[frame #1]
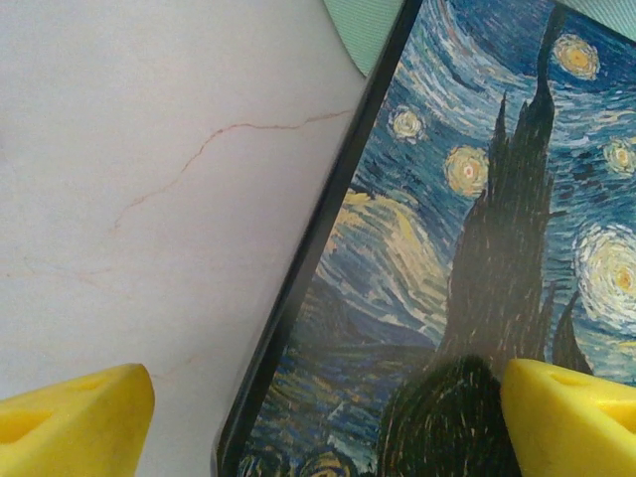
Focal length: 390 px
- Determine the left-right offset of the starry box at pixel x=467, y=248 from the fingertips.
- Approximately 3.7 centimeters right.
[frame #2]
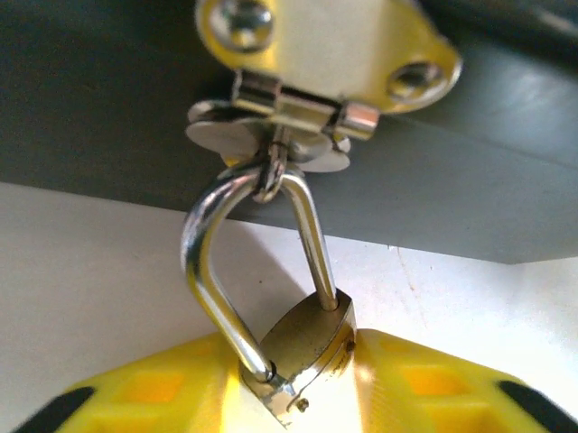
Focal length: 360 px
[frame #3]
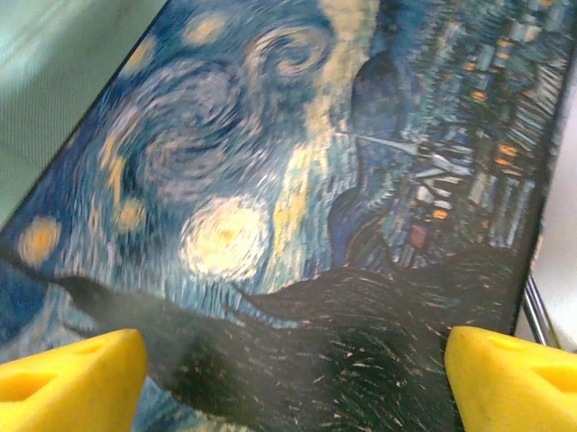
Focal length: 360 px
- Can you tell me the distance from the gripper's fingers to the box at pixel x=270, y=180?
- The fingertips are 5.8 centimeters from the box at pixel x=270, y=180.
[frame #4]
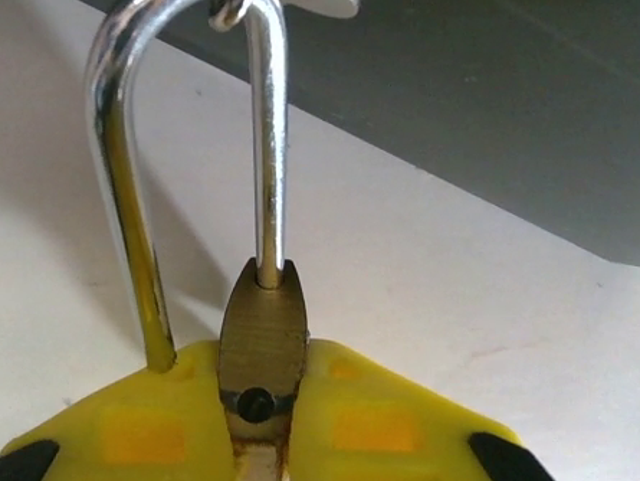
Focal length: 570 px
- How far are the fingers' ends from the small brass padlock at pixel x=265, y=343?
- Looks like 1.6 centimeters.
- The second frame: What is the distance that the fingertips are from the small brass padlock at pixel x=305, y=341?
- Around 1.0 centimeters, I'd say.
